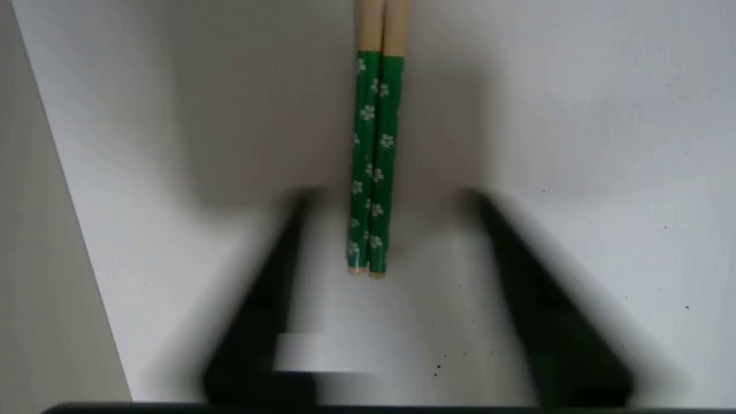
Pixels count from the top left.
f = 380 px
From this vantage point, how far off is the spot at (535, 107)? I need it in centimeters. Leave out the unit.
12.5
Distance of the spot at (530, 107) relative to the spot at (543, 93)? I need it in centimeters. Leave out the unit.
0.6
depth of the spot at (530, 107)
I need it in centimeters. Leave out the unit.
12.4
What's the depth of the spot at (543, 93) in this frame? I need it in centimeters. Leave out the unit.
12.3
